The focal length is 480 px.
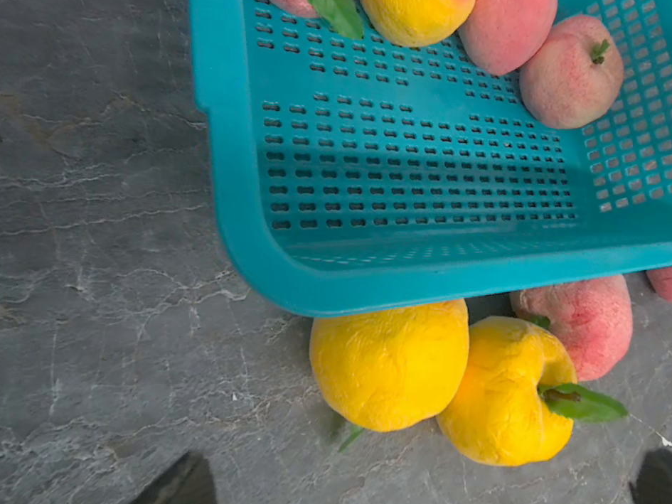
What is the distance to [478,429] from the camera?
0.772ft

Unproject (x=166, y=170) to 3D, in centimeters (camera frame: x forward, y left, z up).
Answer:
(24.7, 7.9, 3.8)

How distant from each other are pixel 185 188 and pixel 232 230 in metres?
0.112

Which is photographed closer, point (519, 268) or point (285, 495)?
point (519, 268)

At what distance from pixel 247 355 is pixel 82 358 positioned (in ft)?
0.215

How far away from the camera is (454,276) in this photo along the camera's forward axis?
0.574ft

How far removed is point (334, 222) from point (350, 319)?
0.080 meters

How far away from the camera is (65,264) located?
0.225 m

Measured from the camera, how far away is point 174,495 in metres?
0.090

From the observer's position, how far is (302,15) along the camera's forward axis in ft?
0.864

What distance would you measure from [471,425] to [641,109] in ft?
0.880

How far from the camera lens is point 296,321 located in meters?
0.260

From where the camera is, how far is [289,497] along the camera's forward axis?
0.246m

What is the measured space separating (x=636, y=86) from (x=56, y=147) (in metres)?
0.379

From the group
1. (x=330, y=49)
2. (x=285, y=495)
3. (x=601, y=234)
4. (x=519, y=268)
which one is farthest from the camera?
(x=601, y=234)

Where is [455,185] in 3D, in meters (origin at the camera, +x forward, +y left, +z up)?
(0.316, -0.083, 0.043)

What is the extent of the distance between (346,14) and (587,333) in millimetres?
220

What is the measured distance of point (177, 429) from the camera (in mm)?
232

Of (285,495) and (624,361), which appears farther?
(624,361)

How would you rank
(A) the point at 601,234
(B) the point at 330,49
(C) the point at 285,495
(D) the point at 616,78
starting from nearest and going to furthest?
(C) the point at 285,495 < (B) the point at 330,49 < (D) the point at 616,78 < (A) the point at 601,234

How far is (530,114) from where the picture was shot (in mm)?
362

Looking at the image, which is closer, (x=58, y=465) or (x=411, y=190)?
(x=58, y=465)

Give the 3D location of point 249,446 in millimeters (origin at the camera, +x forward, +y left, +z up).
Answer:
(243, 37, -83)
